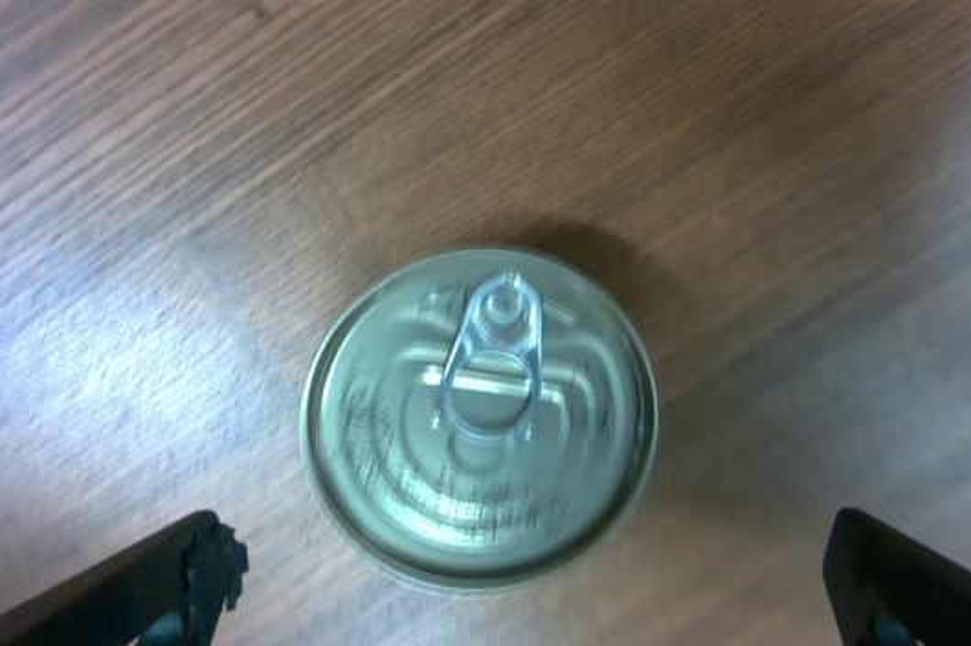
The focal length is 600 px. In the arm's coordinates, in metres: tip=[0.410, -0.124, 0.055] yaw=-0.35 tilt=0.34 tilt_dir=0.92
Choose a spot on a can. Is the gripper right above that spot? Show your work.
Can: pixel (481, 404)
Spot straight below the gripper: (508, 465)
Error right in the picture ≈ -0.006 m
Error up in the picture ≈ 0.014 m
Picture right, in the arm's axes = (cos(yaw), sin(yaw)) = (cos(-0.35), sin(-0.35)) = (0.939, -0.343)
Picture up, in the arm's axes = (-sin(yaw), cos(yaw)) = (0.343, 0.939)
Move = error right · picture right + error up · picture up = -0.006 · (0.939, -0.343) + 0.014 · (0.343, 0.939) = (-0.001, 0.015) m
New position = tip + move = (0.410, -0.124) + (-0.001, 0.015) = (0.409, -0.109) m
Distance to move = √((-0.001)² + 0.015²) = 0.015 m
Lined up (within 0.02 m)? 0.015 < 0.02, so yes
